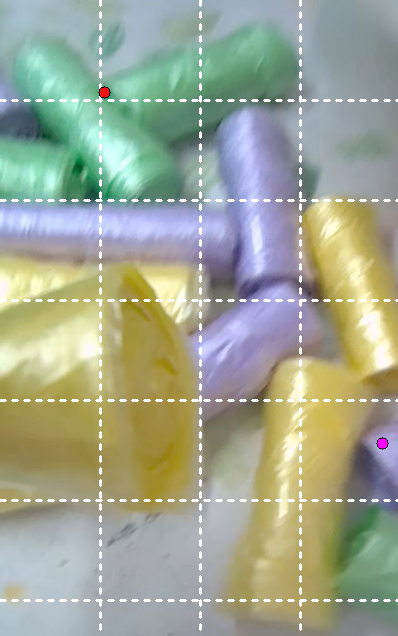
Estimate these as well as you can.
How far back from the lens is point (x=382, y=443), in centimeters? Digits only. 19.8
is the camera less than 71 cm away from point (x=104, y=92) yes
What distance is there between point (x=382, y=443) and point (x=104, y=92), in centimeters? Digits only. 21.9
